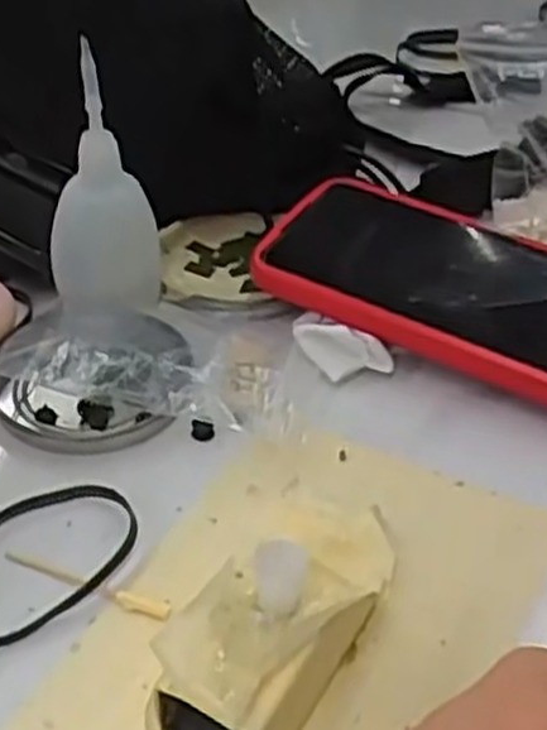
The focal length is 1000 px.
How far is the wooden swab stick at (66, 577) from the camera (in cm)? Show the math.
Endpoints: (7, 557), (170, 612)
True size ≈ 5.5 cm
Size in pixels = √((170 - 7)² + (612 - 557)²) = 172 px
Depth = focal length × true size / size in pixels = 1000 × 5.5 / 172 = 32.0 cm
